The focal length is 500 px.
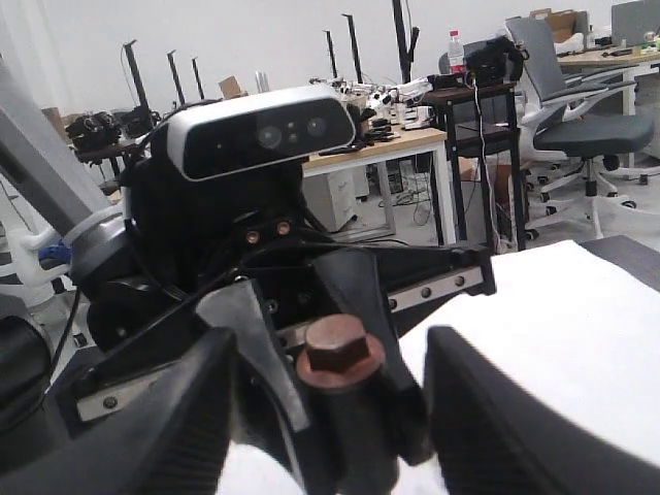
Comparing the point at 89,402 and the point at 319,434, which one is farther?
the point at 89,402

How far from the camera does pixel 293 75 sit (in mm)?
4667

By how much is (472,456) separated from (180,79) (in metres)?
4.896

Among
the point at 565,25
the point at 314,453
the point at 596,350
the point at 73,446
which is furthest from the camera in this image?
the point at 565,25

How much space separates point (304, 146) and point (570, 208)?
9.806 feet

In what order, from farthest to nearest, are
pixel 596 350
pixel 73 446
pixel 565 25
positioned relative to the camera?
pixel 565 25 → pixel 596 350 → pixel 73 446

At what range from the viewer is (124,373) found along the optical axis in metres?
0.174

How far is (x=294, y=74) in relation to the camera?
4.663m

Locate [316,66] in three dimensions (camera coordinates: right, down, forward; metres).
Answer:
(-0.131, -1.452, 4.646)

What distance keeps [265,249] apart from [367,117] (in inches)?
75.46

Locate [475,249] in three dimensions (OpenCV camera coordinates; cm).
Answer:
(5.7, 1.0, 19.8)

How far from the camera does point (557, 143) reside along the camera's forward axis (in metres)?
2.468

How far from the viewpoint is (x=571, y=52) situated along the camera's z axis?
14.304 feet

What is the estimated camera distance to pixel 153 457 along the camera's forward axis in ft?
0.221

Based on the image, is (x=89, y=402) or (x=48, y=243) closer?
(x=89, y=402)

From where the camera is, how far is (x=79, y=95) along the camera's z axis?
4.527 metres

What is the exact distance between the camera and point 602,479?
6.2 cm

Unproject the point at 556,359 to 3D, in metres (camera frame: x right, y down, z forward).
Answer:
(0.223, 0.133, 0.502)

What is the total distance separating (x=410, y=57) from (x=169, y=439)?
2.237 m

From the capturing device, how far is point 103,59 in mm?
4468

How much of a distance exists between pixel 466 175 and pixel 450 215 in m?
0.620

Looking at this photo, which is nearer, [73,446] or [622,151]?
[73,446]

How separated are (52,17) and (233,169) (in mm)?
5067
